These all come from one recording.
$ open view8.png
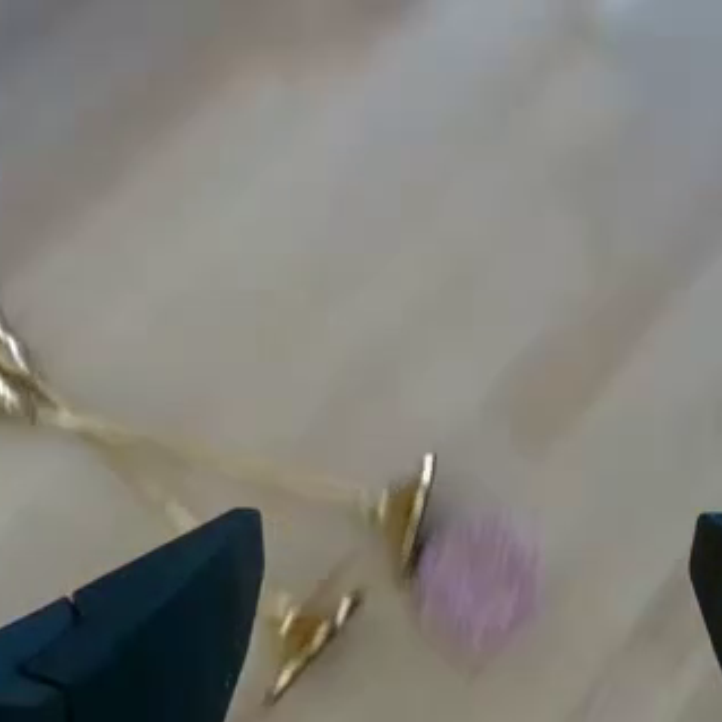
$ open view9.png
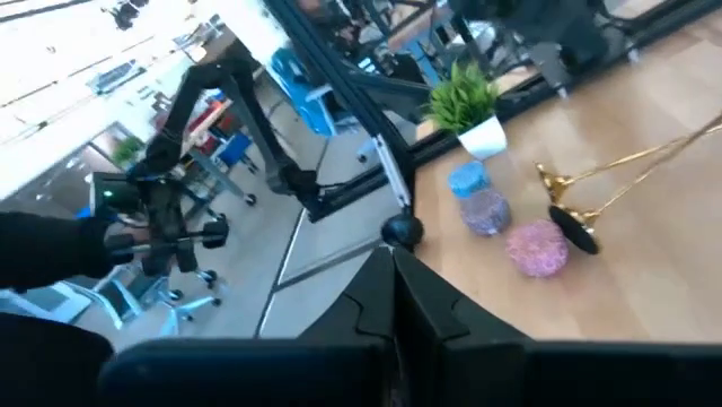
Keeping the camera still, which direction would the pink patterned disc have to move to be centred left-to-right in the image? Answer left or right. Left.
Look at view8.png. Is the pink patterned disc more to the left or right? Right.
